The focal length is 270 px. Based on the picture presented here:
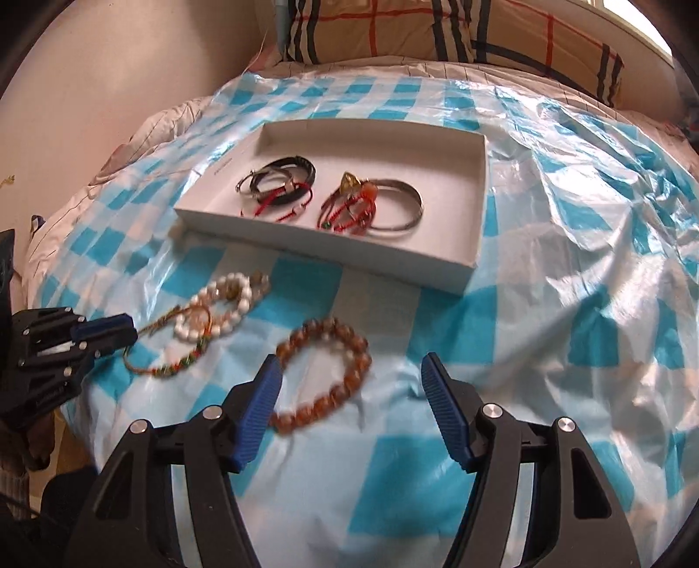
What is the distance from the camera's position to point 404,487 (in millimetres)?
97

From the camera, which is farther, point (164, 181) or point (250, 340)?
point (164, 181)

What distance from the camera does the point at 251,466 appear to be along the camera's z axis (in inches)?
4.33

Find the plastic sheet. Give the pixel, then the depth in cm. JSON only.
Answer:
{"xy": [568, 284], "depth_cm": 12.9}

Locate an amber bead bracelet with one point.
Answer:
[325,372]

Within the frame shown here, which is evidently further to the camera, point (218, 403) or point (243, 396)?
point (218, 403)

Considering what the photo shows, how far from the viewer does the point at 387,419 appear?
0.129 metres

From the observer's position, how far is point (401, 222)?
21.2cm

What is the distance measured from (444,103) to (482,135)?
24.0cm

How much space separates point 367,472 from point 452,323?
10.2 centimetres

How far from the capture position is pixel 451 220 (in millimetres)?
206

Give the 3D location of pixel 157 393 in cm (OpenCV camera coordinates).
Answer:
(-12.8, 6.6, 13.5)

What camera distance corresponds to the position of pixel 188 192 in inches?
9.62

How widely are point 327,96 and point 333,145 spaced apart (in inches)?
13.25

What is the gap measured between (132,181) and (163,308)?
1.306ft

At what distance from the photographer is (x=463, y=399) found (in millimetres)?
80

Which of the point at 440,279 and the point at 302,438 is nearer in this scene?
the point at 302,438

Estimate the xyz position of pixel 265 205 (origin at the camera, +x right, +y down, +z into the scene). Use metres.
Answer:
(-0.081, -0.083, 0.237)

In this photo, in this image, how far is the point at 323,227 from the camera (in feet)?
0.716
